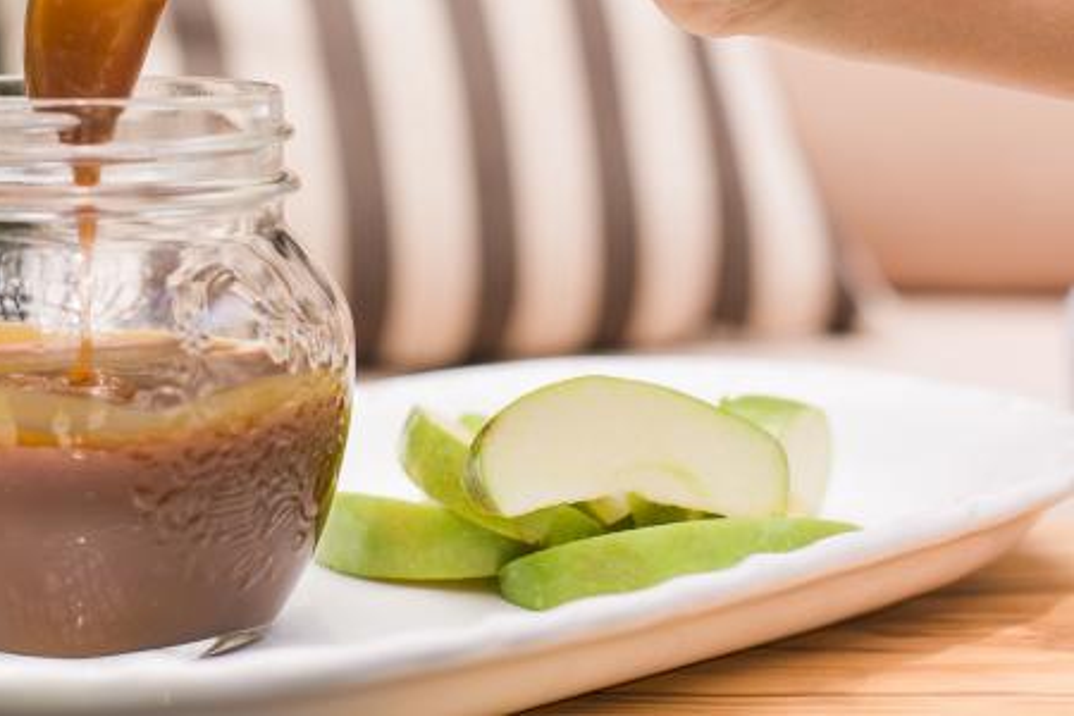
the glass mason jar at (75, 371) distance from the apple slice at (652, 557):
11.9 cm
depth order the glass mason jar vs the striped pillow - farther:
the striped pillow
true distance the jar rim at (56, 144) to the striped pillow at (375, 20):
58.9 cm
